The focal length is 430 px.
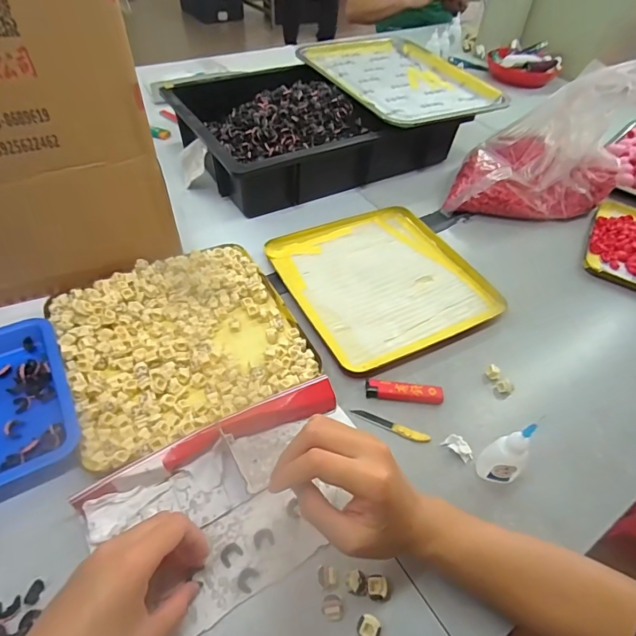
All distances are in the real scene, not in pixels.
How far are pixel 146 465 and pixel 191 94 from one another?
622 millimetres

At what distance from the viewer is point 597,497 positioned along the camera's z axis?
377mm

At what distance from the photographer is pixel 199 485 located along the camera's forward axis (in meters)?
0.365

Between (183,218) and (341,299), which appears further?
(183,218)

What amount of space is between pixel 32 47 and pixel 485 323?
0.539 m

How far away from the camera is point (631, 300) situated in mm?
551

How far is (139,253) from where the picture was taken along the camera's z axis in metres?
0.529

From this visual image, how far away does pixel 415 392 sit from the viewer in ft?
1.442

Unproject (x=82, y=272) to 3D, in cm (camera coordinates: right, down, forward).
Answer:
(-28.2, -5.4, 51.1)

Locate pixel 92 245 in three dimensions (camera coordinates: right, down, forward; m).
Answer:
(-0.266, -0.085, 0.503)

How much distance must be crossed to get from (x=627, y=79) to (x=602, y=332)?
0.353 meters

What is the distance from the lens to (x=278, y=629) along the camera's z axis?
1.807 feet

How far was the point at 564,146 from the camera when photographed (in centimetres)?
63.9

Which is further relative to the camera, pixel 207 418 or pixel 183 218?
pixel 183 218

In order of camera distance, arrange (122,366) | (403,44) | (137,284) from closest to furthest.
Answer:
1. (122,366)
2. (137,284)
3. (403,44)

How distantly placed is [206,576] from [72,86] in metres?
0.458

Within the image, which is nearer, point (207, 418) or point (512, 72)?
point (207, 418)

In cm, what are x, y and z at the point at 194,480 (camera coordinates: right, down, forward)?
(-10.6, 14.0, 36.7)

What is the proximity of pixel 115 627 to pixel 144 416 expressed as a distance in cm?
18.5

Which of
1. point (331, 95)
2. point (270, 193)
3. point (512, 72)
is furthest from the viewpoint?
point (512, 72)

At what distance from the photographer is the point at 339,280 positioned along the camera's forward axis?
557 millimetres

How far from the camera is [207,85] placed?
726 millimetres

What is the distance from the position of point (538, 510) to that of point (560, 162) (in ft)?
1.716
